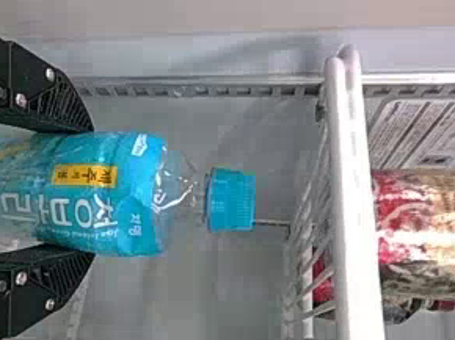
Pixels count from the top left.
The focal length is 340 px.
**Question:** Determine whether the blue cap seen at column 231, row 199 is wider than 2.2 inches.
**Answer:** nope

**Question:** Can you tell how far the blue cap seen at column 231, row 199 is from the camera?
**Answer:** Close to 0.176 meters.

